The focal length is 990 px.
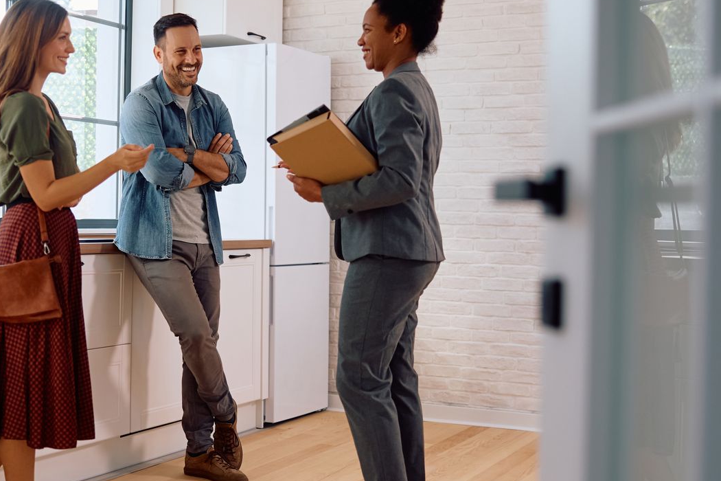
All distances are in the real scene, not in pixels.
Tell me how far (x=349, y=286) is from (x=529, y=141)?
7.86ft

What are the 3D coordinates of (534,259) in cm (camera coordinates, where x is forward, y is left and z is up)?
(474, -81, -9)

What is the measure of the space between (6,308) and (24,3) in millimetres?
842

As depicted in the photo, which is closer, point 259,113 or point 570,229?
point 570,229

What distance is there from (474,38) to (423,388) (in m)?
1.72

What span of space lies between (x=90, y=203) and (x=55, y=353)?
2.06 metres

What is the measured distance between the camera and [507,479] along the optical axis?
12.1 ft

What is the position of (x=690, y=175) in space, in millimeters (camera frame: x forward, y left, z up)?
(717, -229, 45)

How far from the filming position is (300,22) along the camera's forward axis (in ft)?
17.1

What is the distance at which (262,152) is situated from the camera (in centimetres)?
455

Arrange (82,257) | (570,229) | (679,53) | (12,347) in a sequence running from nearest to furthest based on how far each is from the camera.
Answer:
(679,53), (570,229), (12,347), (82,257)

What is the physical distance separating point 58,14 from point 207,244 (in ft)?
3.70

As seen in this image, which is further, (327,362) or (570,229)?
(327,362)

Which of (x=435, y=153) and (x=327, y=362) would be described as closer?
(x=435, y=153)

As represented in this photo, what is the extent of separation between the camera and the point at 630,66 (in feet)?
2.77

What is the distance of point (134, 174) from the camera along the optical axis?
3360 mm

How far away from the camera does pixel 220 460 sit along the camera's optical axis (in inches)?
137

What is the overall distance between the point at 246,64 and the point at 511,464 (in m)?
2.13

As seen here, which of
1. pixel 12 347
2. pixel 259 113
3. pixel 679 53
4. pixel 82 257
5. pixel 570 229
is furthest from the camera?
pixel 259 113

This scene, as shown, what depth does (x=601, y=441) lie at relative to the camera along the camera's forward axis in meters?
0.88

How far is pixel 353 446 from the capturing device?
4.22 meters

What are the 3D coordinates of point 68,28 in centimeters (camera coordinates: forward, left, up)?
(273, 83, 60)

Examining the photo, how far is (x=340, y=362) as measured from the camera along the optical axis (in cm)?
255
